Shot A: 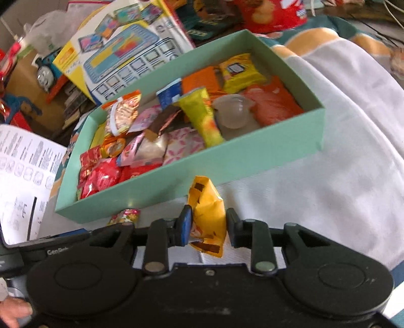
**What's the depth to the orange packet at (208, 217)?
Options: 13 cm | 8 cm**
13 cm

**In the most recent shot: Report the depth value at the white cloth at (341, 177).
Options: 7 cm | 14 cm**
14 cm

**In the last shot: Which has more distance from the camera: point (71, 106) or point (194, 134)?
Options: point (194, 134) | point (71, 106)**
point (71, 106)

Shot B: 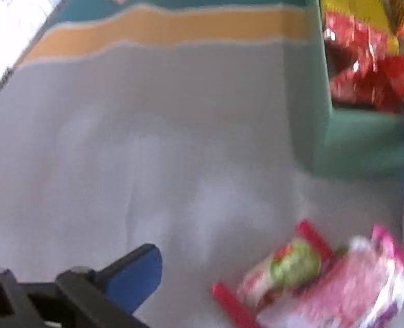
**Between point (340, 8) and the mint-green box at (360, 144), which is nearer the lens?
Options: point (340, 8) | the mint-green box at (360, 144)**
the mint-green box at (360, 144)

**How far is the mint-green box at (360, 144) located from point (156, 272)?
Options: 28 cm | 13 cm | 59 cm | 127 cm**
13 cm

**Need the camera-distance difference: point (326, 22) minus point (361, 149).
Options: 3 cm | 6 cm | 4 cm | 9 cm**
6 cm

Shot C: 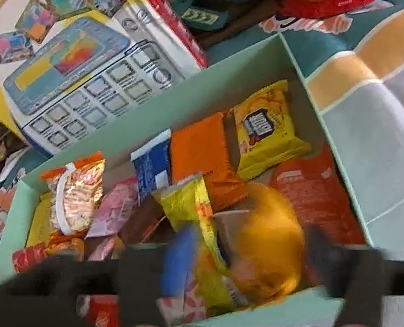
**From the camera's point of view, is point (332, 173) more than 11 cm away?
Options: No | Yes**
Yes

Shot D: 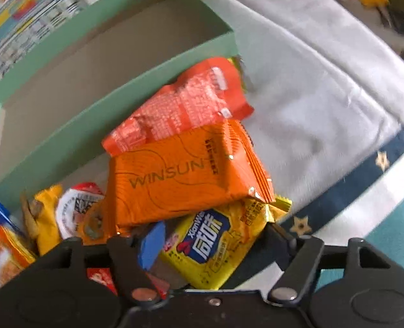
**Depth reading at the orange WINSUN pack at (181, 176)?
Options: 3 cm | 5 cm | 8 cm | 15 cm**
15 cm

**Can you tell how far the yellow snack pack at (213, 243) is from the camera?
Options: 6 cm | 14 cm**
14 cm

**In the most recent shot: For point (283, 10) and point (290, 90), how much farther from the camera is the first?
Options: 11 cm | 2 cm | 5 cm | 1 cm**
5 cm

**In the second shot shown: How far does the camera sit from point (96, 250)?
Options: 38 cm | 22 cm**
22 cm

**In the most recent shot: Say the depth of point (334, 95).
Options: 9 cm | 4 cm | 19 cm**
19 cm

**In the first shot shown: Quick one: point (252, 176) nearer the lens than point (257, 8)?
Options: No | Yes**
Yes

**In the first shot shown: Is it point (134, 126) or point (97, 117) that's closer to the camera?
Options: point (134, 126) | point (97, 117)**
point (134, 126)

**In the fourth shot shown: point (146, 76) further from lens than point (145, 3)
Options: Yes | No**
No

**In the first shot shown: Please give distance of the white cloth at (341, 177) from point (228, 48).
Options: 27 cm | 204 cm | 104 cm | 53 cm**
27 cm

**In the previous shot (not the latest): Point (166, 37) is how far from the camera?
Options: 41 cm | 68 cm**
41 cm

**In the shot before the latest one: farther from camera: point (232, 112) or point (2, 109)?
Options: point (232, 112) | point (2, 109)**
point (2, 109)

